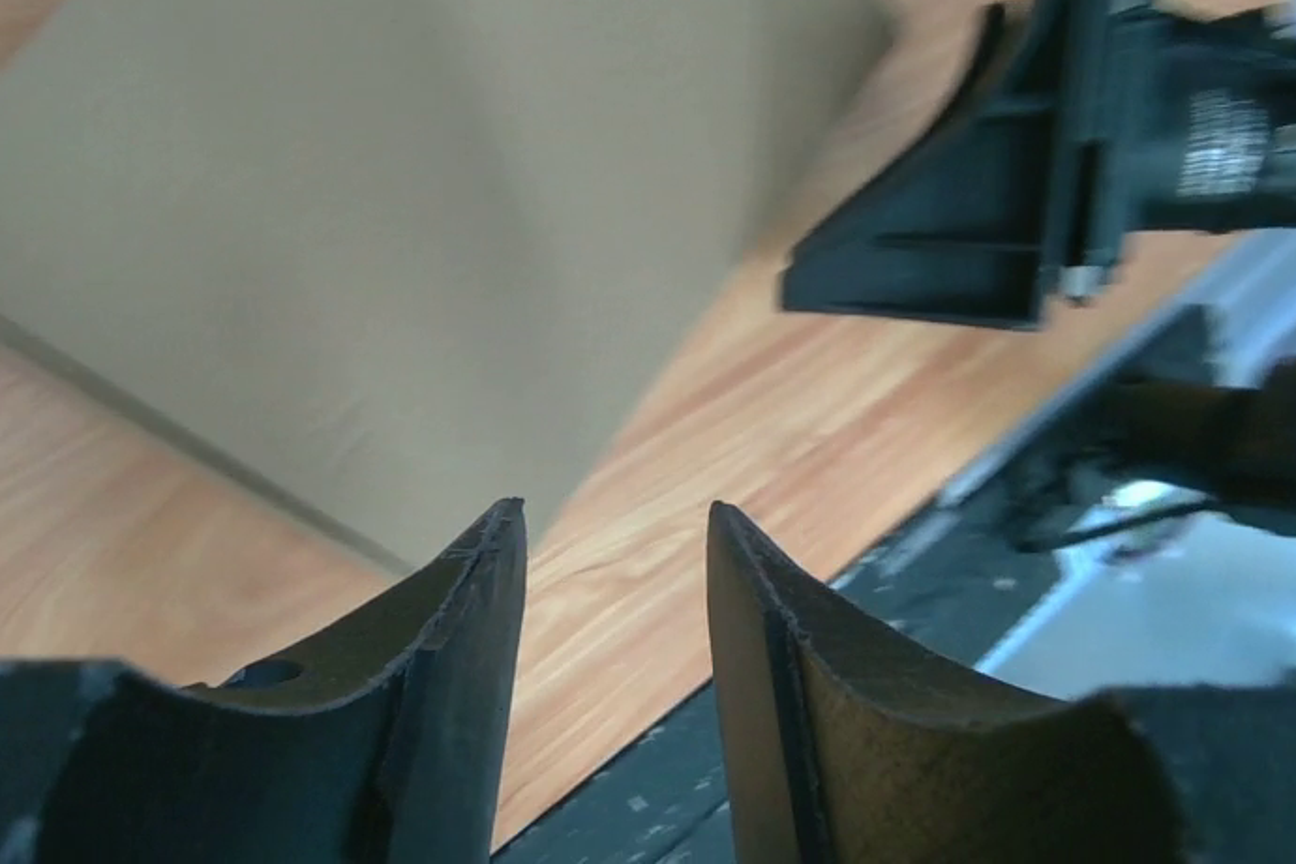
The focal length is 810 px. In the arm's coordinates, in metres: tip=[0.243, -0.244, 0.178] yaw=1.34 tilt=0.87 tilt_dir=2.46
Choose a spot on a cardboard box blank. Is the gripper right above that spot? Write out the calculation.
Cardboard box blank: at (361, 197)
Where the gripper would land: (405, 412)
Offset right in the picture ~ -0.015 m
Offset up in the picture ~ 0.076 m
Picture right, in the arm's axes = (cos(yaw), sin(yaw)) = (cos(1.34), sin(1.34)) = (0.229, 0.973)
Picture up, in the arm's axes = (-sin(yaw), cos(yaw)) = (-0.973, 0.229)
Move = offset right * picture right + offset up * picture up = -0.015 * (0.229, 0.973) + 0.076 * (-0.973, 0.229) = (-0.077, 0.003) m
New position = tip + move = (0.243, -0.244) + (-0.077, 0.003) = (0.166, -0.241) m
Distance to move = sqrt((-0.077)**2 + 0.003**2) = 0.077 m
Lined up (within 0.02 m)? 0.077 >= 0.02, so no
